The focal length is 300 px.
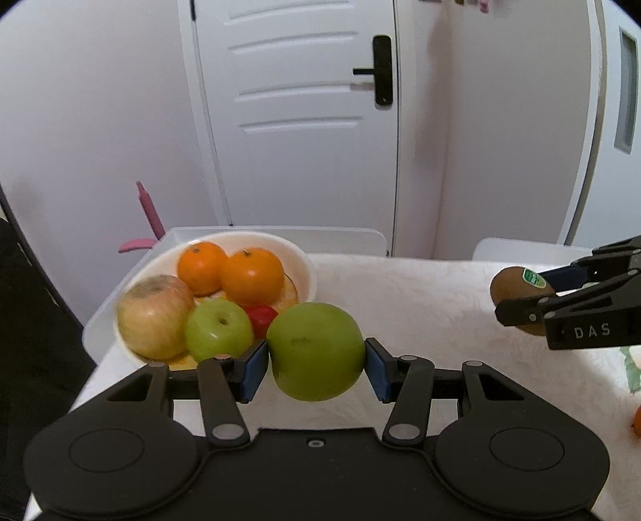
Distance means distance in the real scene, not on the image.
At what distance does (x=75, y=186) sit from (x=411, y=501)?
88.2 cm

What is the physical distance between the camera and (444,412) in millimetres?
192

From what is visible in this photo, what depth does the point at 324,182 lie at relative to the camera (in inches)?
46.81

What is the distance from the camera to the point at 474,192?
741 millimetres

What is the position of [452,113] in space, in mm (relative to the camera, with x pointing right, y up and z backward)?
(477, 585, -862)

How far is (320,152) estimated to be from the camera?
1110mm

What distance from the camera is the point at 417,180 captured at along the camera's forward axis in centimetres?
111.2

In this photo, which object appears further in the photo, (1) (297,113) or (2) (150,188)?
(1) (297,113)

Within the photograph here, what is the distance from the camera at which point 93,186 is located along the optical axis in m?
0.633

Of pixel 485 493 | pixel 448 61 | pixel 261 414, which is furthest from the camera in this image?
pixel 448 61

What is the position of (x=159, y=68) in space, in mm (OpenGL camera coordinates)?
(-571, 761, -769)

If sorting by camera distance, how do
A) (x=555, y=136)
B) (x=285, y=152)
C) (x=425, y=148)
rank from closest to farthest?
(x=555, y=136), (x=425, y=148), (x=285, y=152)

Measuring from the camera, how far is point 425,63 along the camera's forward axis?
2.653 ft

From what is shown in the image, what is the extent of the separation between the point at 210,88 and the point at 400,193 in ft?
2.953

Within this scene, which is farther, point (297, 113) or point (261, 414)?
point (297, 113)

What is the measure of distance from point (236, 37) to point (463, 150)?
926mm

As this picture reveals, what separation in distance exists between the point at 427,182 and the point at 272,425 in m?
1.141

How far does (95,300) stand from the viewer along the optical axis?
681mm

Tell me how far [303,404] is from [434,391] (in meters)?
0.139

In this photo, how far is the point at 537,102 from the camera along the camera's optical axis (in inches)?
13.50

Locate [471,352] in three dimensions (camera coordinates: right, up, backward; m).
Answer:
(0.134, -0.064, -0.231)

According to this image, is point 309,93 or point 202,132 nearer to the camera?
point 309,93
